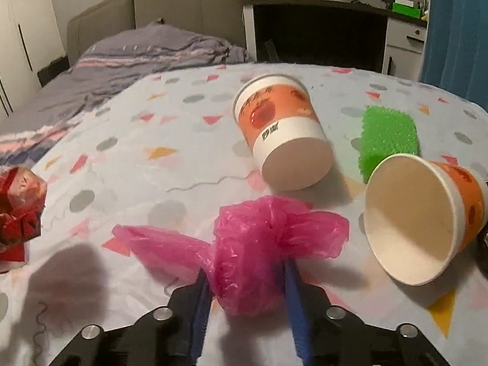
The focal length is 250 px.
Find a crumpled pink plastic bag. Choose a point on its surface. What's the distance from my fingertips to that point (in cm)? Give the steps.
Where the fingertips would meet: at (249, 276), depth ≈ 12.9 cm
Crumpled pink plastic bag: at (250, 242), depth ≈ 10.7 cm
Forward = object depth − fingertip depth = 10.7 − 12.9 = -2.2 cm
Right of the fingertips ≈ 0.0 cm
Down from the fingertips ≈ -2.2 cm
Total distance = √(forward² + right² + down²) = √((-2.2)² + 0.0² + (-2.2)²) = 3.1 cm
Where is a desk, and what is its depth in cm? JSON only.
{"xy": [322, 37], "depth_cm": 113.0}
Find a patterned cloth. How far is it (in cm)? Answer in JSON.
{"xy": [121, 138], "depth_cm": 28.0}
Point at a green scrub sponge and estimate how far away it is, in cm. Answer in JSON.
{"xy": [388, 138], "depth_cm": 18.8}
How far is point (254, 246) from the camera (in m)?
0.107
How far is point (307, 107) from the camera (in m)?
0.173
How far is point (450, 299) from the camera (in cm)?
11.3
